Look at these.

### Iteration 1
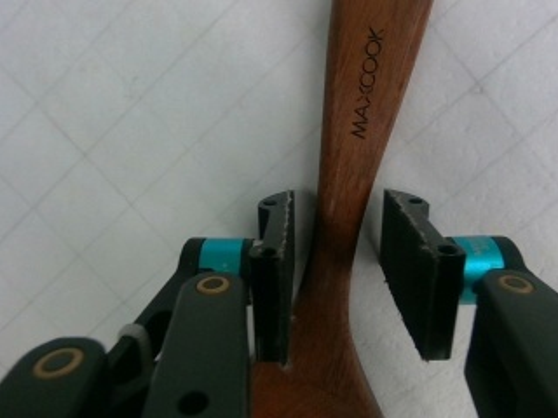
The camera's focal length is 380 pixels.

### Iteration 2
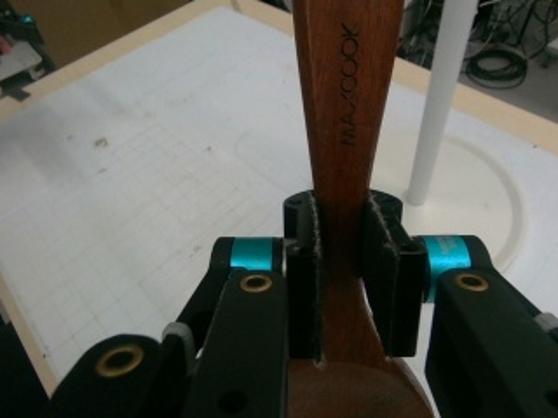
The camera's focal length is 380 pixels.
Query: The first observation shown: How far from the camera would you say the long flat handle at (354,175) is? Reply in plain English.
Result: Its depth is about 8.8 cm.
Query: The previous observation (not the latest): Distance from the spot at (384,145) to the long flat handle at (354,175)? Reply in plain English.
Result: Roughly 1.1 cm.
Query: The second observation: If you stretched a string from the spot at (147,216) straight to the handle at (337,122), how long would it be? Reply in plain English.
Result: I get 38.1 cm.
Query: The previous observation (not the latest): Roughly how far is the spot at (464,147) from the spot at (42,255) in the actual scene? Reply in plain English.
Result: Roughly 13.0 cm.
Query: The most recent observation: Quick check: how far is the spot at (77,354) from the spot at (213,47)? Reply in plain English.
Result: Estimated: 49.4 cm.
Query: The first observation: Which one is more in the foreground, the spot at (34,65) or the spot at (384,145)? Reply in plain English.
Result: The spot at (384,145) is closer to the camera.
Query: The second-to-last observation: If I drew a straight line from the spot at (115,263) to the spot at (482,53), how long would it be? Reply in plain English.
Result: It's about 12.0 cm.
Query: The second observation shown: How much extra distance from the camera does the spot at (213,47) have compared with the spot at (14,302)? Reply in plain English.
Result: The spot at (213,47) sits 23.2 cm further back.
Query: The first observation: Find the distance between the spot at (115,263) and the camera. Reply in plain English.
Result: Close to 11.8 cm.
